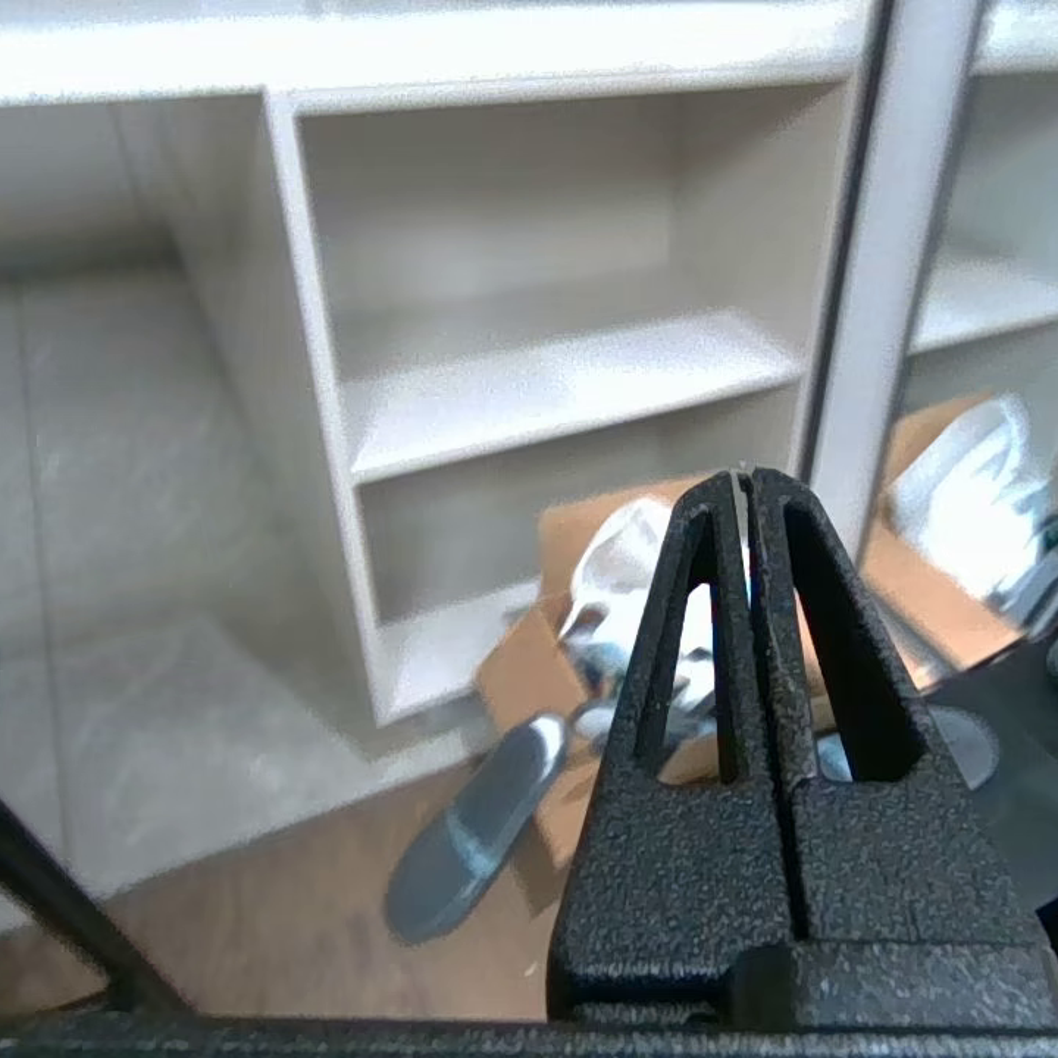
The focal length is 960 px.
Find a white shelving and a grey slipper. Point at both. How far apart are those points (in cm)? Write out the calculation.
White shelving: pixel (986, 296), depth ≈ 132.4 cm
Grey slipper: pixel (451, 861), depth ≈ 97.2 cm
Offset across the image ≈ 93.9 cm
Depth offset = 132.4 - 97.2 = 35.2 cm
Total distance = √(offset across the image² + depth offset²) = √(93.9² + 35.2²) = 100.3 cm
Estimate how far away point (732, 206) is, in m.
1.16
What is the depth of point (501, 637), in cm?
120.3
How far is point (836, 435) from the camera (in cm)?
115.7
